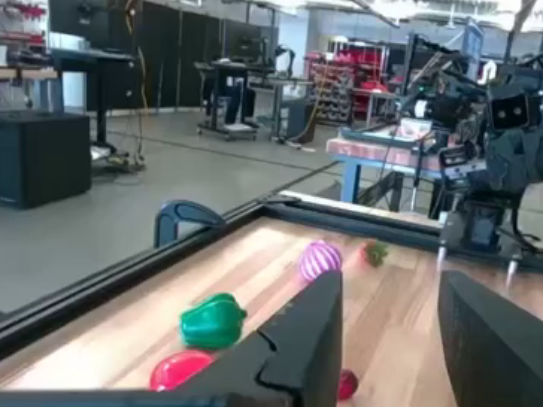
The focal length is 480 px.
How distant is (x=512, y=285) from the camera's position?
0.617m

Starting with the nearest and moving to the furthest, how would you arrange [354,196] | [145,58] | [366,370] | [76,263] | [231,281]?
[366,370] < [231,281] < [354,196] < [76,263] < [145,58]

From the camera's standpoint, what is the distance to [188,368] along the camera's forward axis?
1.187 feet

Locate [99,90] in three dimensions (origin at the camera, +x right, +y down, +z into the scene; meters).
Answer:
(-1.271, -0.853, 3.922)

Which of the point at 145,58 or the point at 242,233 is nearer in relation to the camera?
the point at 242,233

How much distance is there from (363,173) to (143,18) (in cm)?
340.7

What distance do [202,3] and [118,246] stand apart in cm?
310.8

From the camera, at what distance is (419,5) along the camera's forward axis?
418.0cm

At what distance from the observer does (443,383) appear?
409 mm

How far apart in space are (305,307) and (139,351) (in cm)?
39.8

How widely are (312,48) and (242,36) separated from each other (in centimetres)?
70.4

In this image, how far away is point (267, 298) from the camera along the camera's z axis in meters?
0.552

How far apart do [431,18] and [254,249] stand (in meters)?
4.149

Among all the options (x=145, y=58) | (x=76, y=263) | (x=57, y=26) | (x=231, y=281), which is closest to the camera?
(x=231, y=281)

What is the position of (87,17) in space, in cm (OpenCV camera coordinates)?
(-136.8, -141.2, 395.9)

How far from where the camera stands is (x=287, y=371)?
0.062 meters

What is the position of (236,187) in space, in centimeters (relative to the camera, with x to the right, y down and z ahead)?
(-24.9, -12.3, 377.9)

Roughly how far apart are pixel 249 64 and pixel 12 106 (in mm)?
2068

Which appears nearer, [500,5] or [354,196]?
[354,196]

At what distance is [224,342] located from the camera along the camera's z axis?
44.1 centimetres

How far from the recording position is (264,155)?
15.611 feet

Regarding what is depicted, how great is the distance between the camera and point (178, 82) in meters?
5.089

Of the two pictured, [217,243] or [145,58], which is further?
[145,58]
